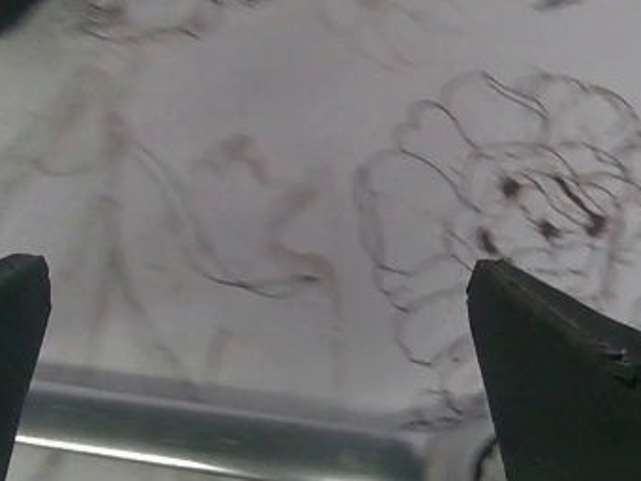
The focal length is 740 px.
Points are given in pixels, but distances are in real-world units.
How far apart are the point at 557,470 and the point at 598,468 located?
0.014 m

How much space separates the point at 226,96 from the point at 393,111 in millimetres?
54

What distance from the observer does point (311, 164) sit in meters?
0.229

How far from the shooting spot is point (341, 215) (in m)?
0.227

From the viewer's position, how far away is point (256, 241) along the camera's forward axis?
0.726ft

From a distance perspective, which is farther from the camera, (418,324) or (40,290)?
(418,324)

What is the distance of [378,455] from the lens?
20.7 cm

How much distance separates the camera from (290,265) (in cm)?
22.1

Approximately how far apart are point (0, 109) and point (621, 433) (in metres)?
0.196

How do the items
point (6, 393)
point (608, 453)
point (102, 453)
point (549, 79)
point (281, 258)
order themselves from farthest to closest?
1. point (549, 79)
2. point (281, 258)
3. point (102, 453)
4. point (6, 393)
5. point (608, 453)

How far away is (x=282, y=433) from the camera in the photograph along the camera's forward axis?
20.7 centimetres

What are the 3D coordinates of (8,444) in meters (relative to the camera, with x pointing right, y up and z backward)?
(-0.054, -0.036, -0.128)

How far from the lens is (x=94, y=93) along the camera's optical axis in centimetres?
22.5

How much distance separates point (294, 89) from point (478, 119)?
0.060 m

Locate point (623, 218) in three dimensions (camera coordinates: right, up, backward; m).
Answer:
(0.096, 0.007, -0.240)

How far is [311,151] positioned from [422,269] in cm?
5.0

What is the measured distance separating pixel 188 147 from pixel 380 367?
0.087 m

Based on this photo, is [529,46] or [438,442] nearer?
[438,442]

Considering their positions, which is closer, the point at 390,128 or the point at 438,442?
the point at 438,442

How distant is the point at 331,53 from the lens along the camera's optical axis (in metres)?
0.239

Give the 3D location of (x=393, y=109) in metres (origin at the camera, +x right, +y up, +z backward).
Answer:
(0.023, 0.042, -0.237)

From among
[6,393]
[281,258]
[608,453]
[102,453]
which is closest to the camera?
[608,453]

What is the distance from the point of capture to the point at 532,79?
24.7 cm
